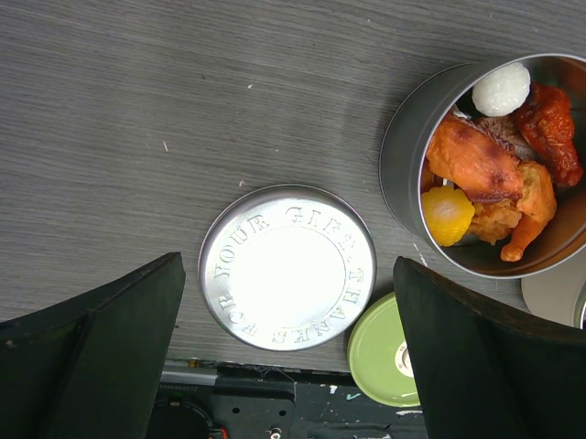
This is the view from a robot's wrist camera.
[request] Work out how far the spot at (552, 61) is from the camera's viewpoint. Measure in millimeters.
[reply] 206 millimeters
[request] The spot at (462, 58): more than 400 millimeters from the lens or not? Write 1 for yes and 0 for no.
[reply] 0
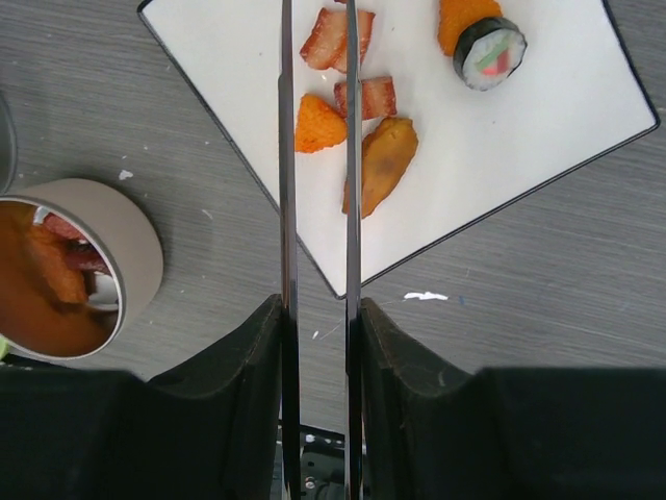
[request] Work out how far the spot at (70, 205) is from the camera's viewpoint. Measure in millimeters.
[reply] 245 millimeters
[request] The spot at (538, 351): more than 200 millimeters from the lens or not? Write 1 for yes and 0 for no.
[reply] 1
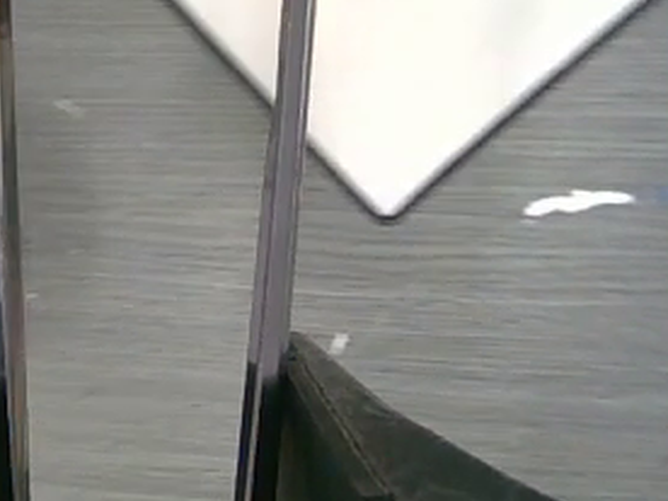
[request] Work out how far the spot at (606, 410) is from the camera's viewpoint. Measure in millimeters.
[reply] 350 millimeters
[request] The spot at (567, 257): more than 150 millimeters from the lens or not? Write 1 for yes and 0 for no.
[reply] 1
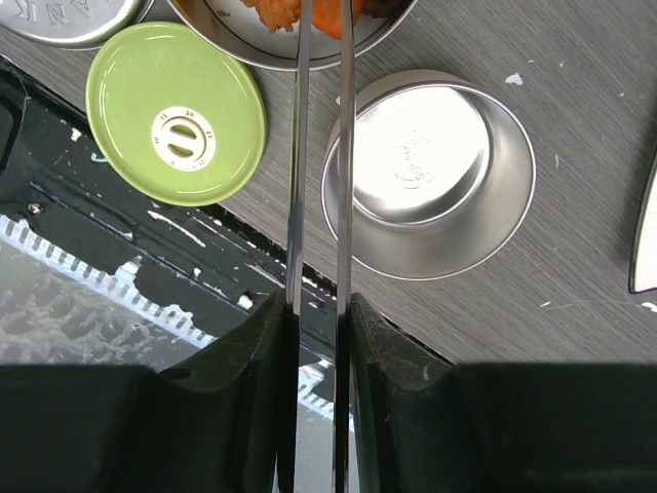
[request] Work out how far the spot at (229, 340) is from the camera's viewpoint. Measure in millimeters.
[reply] 96 millimeters
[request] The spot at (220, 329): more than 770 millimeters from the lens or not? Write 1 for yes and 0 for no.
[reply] 0
